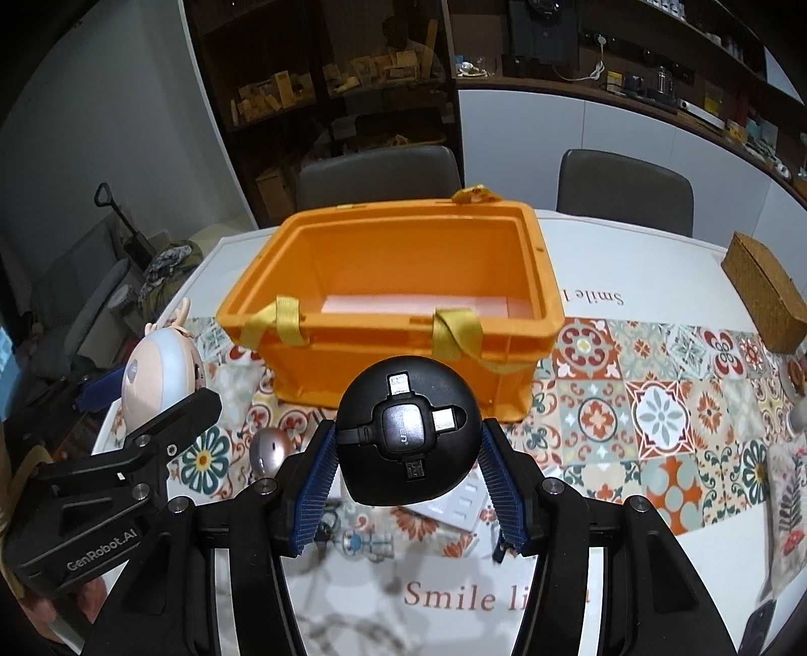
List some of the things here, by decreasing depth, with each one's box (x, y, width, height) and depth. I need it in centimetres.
1. gray chair: [297, 145, 164, 66]; 60.3 cm
2. gray chair: [556, 149, 138, 88]; 50.2 cm
3. orange plastic crate: [217, 199, 347, 223]; 41.4 cm
4. white power strip: [405, 472, 83, 60]; 24.6 cm
5. pink computer mouse: [122, 298, 84, 135]; 11.1 cm

